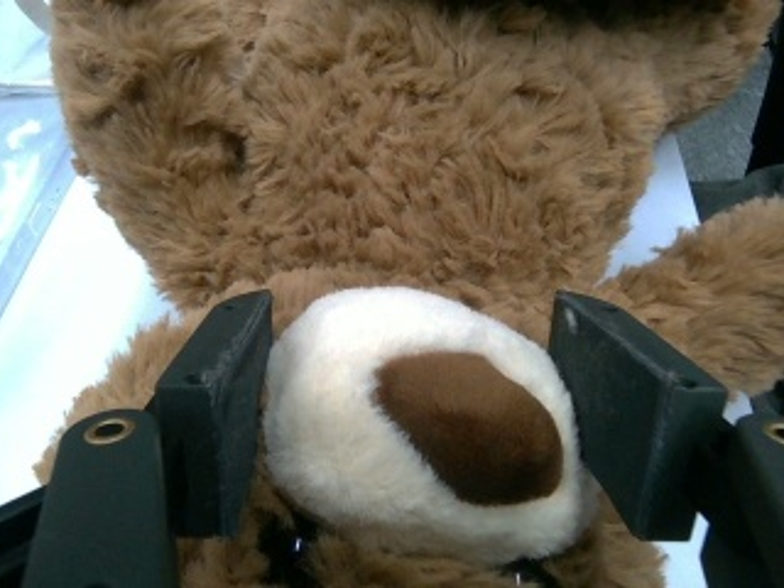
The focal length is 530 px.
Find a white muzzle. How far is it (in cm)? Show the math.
Position in the image: (361, 368)
Edges: (267, 398), (577, 446)
Size in the image = sqrt((577 - 267)**2 + (446 - 398)**2) = 314 px
Real size ~ 5.2 cm
Distance from the camera = focal length * real size / size in the image = 530 * 5.2 / 314 = 8.8 cm
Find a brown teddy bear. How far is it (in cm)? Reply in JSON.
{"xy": [398, 158], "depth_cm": 15.0}
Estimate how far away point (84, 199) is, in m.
0.282
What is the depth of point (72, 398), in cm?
22.2
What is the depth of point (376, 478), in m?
0.082
